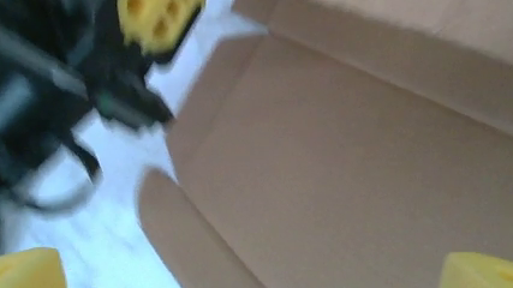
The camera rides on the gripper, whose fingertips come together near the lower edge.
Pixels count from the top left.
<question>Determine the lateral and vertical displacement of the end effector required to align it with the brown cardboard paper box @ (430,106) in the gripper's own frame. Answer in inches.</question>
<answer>right by 4.3 in / down by 2.2 in</answer>
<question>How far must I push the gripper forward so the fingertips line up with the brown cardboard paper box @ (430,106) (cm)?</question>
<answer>around 19.3 cm</answer>
